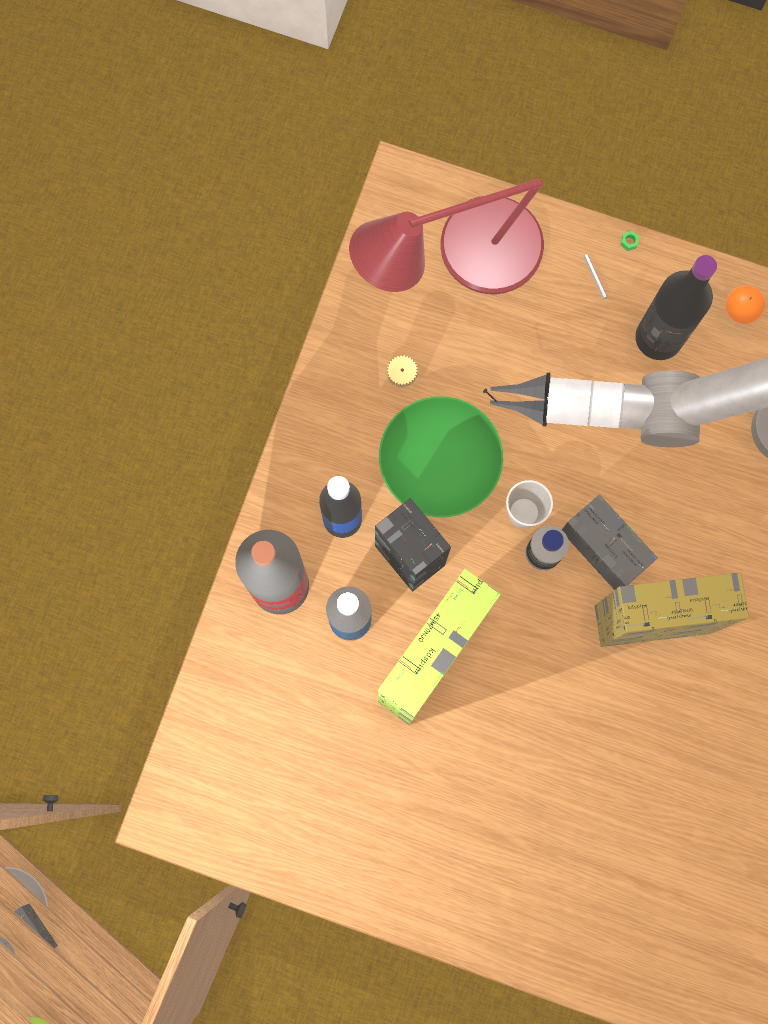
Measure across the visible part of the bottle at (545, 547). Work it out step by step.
Physical size ≈ 5.4 cm
Edges: (532, 537), (561, 559)
Size in the image = √((561 - 532)² + (559 - 537)²) = 36 px
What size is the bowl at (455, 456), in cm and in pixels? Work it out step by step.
Physical size ≈ 18.7 cm
Edges: (379, 456), (502, 456)
Size in the image = 502 - 379 = 123 px
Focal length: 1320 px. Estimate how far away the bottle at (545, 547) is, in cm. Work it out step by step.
Distance from the camera = focal length × physical size / size in the image = 1320 × 5.4 / 36 = 198.0 cm
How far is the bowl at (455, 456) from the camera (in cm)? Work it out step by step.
Distance from the camera = focal length × physical size / size in the image = 1320 × 18.7 / 123 = 200.7 cm
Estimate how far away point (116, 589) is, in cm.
287.4
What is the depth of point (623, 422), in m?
1.928
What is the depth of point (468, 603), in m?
1.696
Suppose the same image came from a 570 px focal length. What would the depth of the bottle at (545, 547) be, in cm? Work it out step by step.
Distance from the camera = focal length × physical size / size in the image = 570 × 5.4 / 36 = 85.5 cm
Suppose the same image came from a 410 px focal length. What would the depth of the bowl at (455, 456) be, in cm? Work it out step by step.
Distance from the camera = focal length × physical size / size in the image = 410 × 18.7 / 123 = 62.3 cm
